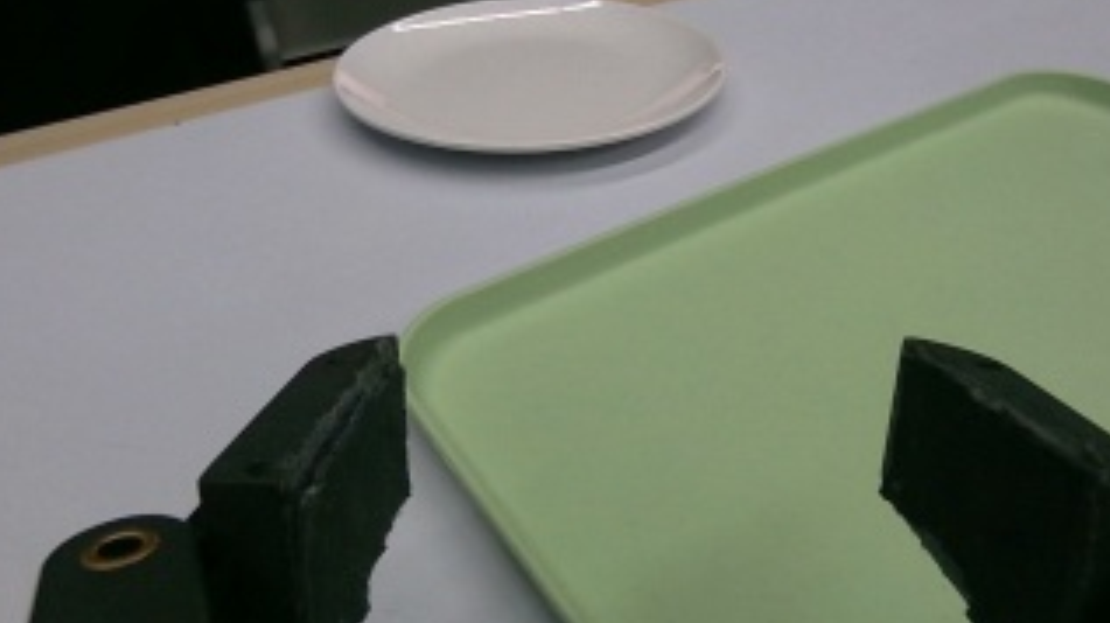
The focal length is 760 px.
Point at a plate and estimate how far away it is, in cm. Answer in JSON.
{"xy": [537, 71], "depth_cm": 42.1}
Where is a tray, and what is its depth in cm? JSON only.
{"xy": [1069, 225], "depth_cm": 30.1}
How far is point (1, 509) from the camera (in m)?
0.208
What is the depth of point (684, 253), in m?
0.285
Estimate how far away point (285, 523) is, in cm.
6.8
